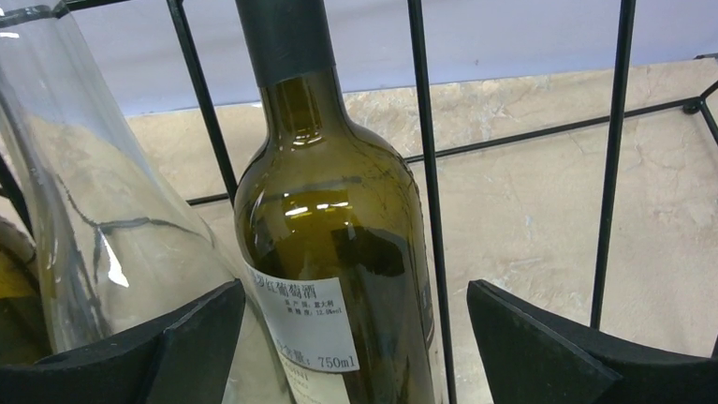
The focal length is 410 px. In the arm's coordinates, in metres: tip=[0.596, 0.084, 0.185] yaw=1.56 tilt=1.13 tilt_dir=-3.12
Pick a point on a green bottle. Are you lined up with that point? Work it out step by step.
Green bottle: pixel (332, 229)
Where the gripper would land if lowered straight down: (355, 286)
Gap right in the picture ≈ -0.007 m
Gap up in the picture ≈ 0.017 m
Picture right, in the arm's axes = (cos(yaw), sin(yaw)) = (cos(1.56), sin(1.56)) = (0.011, 1.000)
Picture up, in the arm's axes = (-sin(yaw), cos(yaw)) = (-1.000, 0.011)
Move = gap right × picture right + gap up × picture up = -0.007 × (0.011, 1.000) + 0.017 × (-1.000, 0.011) = (-0.017, -0.007) m
Goal = tip + move = (0.596, 0.084) + (-0.017, -0.007) = (0.579, 0.077) m
Length of the move = √((-0.017)² + (-0.007)²) = 0.018 m
Lined up (within 0.02 m)? 0.018 < 0.02, so yes
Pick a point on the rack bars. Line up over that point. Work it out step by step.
Rack bars: pixel (425, 144)
Where the gripper would land if lowered straight down: (355, 286)
Gap right in the picture ≈ 0.028 m
Gap up in the picture ≈ 0.058 m
Picture right, in the arm's axes = (cos(yaw), sin(yaw)) = (cos(1.56), sin(1.56)) = (0.011, 1.000)
Picture up, in the arm's axes = (-sin(yaw), cos(yaw)) = (-1.000, 0.011)
Move = gap right × picture right + gap up × picture up = 0.028 × (0.011, 1.000) + 0.058 × (-1.000, 0.011) = (-0.058, 0.029) m
Goal = tip + move = (0.596, 0.084) + (-0.058, 0.029) = (0.538, 0.113) m
Length of the move = √((-0.058)² + 0.029²) = 0.065 m
Lined up already (within 0.02 m)? 0.065 ≥ 0.02, so no
